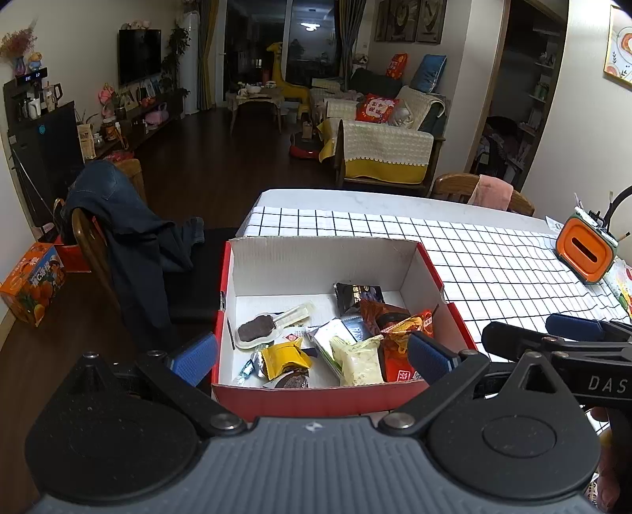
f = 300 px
Tell me the distance from the viewpoint to the spot at column 151, row 205. Answer in m.
1.94

What distance is the spot at column 311, row 180 from the camera at? Answer in m.
2.38

Compared to the spot at column 531, row 211, how much farther from the lens is the spot at column 356, row 166? Answer in m.
1.23

From the camera's point of view, is the spot at column 393, row 250 or the spot at column 397, row 358 farther away?
spot at column 393, row 250

What depth does the camera see the spot at column 229, row 112 at? Answer in m.
3.95

